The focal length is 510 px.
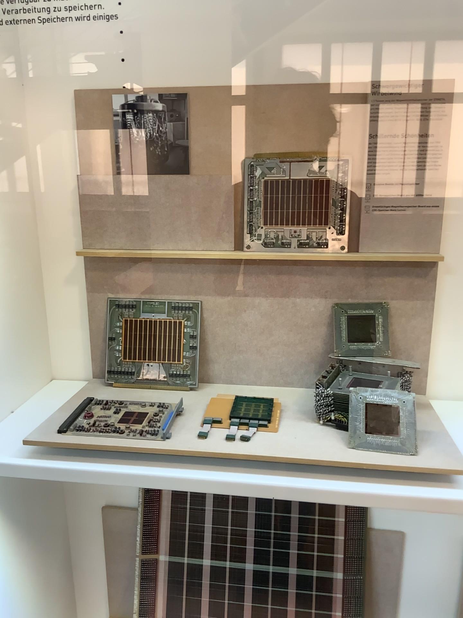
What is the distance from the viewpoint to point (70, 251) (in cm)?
113

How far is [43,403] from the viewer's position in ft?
3.46

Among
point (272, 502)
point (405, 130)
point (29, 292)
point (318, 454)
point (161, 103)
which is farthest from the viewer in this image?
point (272, 502)

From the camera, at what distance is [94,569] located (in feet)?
4.28

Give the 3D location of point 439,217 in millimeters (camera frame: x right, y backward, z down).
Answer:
(373, -921, -152)

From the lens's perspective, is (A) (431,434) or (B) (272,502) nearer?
(A) (431,434)

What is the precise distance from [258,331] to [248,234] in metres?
0.21

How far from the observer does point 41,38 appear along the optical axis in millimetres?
1035

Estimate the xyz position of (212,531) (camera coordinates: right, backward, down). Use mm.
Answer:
(-43, -1195, 531)

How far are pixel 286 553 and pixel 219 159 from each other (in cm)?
88

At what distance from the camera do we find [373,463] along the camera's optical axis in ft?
2.67

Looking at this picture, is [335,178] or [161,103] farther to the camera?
[161,103]

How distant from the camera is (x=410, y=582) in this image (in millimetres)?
1201

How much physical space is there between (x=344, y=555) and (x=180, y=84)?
3.49 ft

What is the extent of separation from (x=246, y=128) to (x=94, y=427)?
25.1 inches

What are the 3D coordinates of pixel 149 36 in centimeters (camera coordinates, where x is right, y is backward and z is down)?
(-16, -100, -52)

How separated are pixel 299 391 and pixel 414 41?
66 centimetres

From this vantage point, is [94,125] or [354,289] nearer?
[354,289]

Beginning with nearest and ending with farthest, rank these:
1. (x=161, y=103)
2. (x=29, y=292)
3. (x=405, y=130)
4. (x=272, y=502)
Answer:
1. (x=405, y=130)
2. (x=161, y=103)
3. (x=29, y=292)
4. (x=272, y=502)

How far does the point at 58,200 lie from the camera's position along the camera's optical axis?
3.67 ft

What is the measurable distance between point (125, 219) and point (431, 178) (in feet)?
1.92

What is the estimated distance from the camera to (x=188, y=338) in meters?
1.02

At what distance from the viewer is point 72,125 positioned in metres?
1.10
